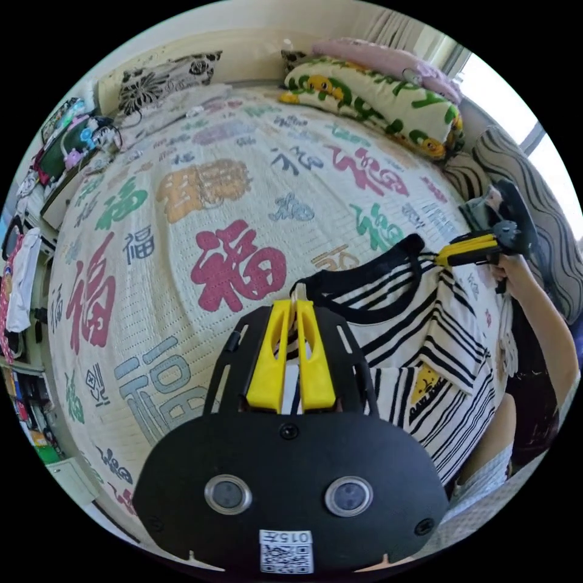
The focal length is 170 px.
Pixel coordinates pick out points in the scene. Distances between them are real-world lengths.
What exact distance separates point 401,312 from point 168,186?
47.0 centimetres

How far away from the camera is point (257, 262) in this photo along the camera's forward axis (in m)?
0.216

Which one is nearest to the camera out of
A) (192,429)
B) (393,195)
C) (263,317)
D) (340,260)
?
(192,429)

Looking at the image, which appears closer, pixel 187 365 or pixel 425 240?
pixel 187 365

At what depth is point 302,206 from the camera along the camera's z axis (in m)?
0.251

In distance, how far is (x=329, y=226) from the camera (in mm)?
246

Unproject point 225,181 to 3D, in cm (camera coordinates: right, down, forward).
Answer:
(-12.2, -20.9, 24.8)

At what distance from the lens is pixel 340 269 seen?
0.229 meters

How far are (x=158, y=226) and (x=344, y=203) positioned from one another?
12.43 inches

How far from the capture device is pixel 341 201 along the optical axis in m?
0.265

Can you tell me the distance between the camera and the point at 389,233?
0.262m

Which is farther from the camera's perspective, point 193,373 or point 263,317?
point 193,373

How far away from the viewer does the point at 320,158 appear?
11.72 inches

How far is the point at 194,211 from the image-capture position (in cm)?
22.2

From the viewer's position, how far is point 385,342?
0.210m

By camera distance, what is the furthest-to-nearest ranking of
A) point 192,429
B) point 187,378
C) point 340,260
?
point 340,260 → point 187,378 → point 192,429

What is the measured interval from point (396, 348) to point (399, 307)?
0.198 feet

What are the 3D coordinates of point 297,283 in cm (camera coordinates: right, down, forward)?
(0.5, -1.9, 21.3)

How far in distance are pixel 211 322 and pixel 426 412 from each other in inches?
13.84

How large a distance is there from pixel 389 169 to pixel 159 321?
1.961 feet

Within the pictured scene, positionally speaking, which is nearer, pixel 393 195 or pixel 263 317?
pixel 263 317

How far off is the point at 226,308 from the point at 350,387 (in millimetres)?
169

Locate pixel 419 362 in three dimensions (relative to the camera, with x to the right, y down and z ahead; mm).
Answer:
(192, 99, 209)
